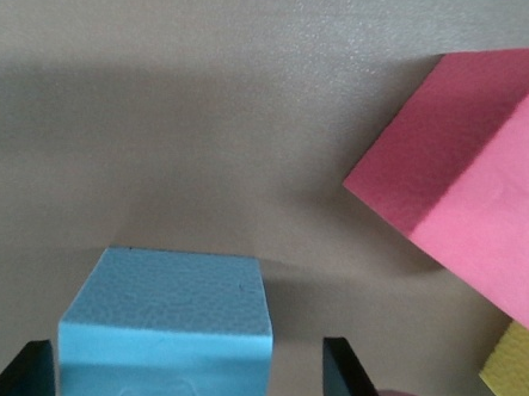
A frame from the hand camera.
The TCP, moving up or down in the tool frame to center on the light blue matte foam cube, needs to go 0.9 inches up.
Relative to the gripper, the pink block is on the right.
To be aimed dead at the pink block, I should move in my camera view up.
The range from the camera to the pink block is 4.6 inches.
